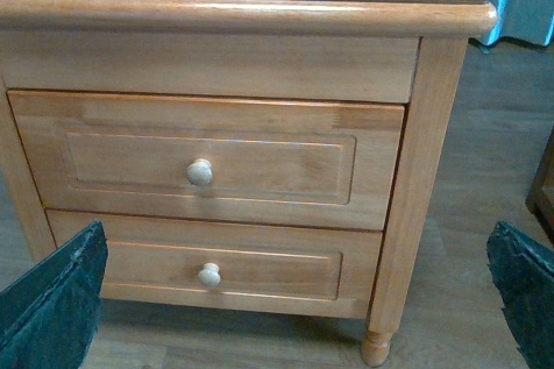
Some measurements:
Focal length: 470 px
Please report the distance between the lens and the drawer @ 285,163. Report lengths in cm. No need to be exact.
Roughly 44 cm.
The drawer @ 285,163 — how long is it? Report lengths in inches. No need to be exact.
It comes to about 14 in.
